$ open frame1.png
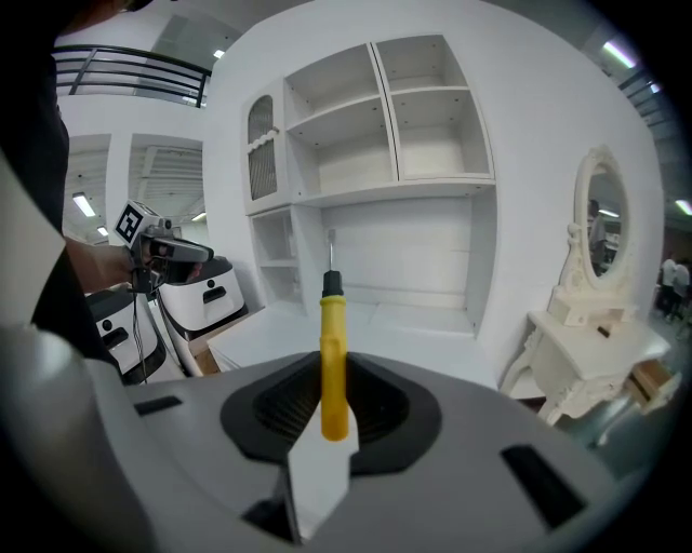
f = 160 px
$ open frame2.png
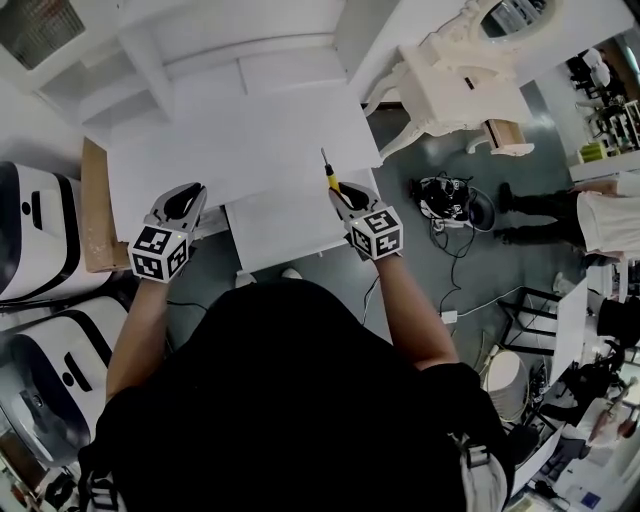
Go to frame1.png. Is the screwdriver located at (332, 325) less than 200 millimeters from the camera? Yes
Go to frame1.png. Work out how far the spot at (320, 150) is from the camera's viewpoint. I'd say 720 millimeters.
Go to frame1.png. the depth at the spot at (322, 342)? Looks like 107 millimeters.
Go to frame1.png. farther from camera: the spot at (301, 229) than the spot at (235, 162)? No
